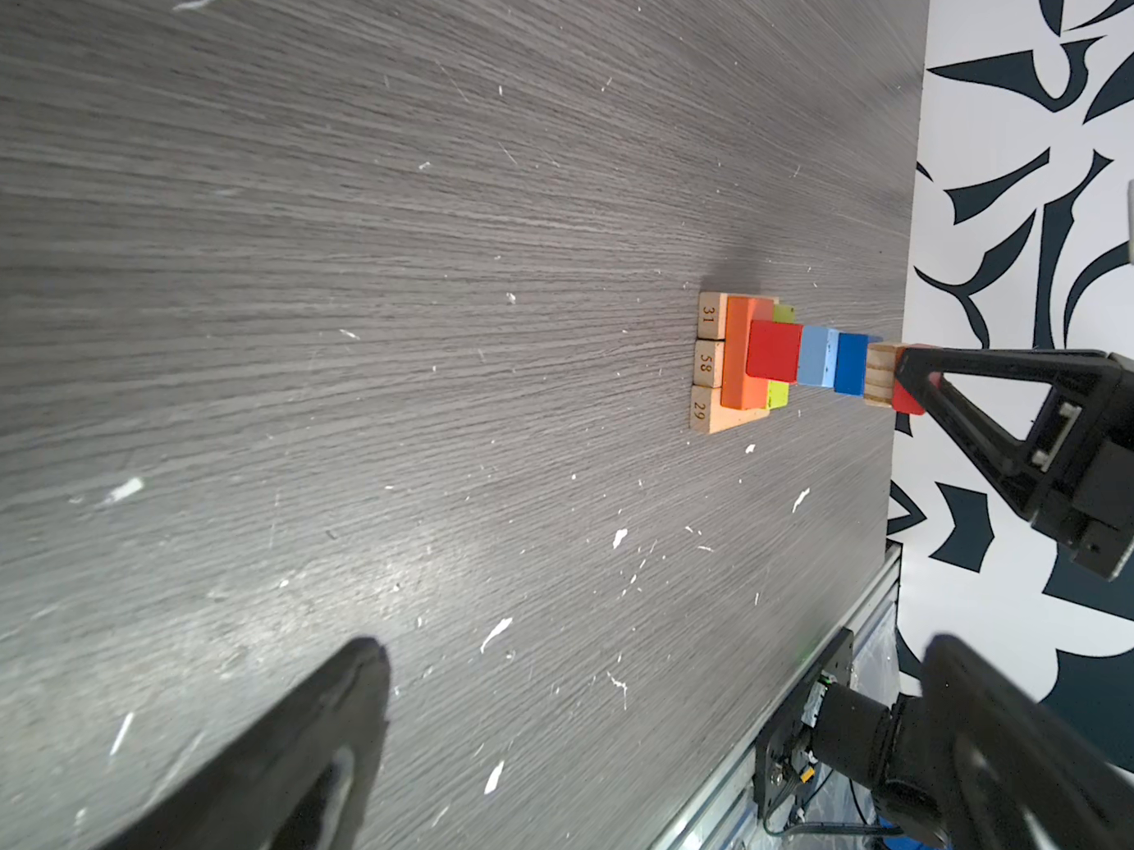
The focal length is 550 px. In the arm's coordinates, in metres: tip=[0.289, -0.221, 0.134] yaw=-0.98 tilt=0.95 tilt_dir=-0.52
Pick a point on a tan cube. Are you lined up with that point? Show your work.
Tan cube: pixel (880, 372)
Spot straight below the gripper: (333, 509)
Gap right in the picture ≈ 0.212 m
Gap up in the picture ≈ 0.025 m
Picture right, in the arm's axes = (cos(yaw), sin(yaw)) = (cos(-0.98), sin(-0.98)) = (0.557, -0.830)
Picture up, in the arm's axes = (-sin(yaw), cos(yaw)) = (0.830, 0.557)
Move = gap right · picture right + gap up · picture up = 0.212 · (0.557, -0.830) + 0.025 · (0.830, 0.557) = (0.139, -0.162) m
Target = tip + move = (0.289, -0.221) + (0.139, -0.162) = (0.428, -0.383) m
Distance to move = √(0.139² + (-0.162)²) = 0.213 m
Lined up (within 0.02 m)? 0.213 ≥ 0.02, so no
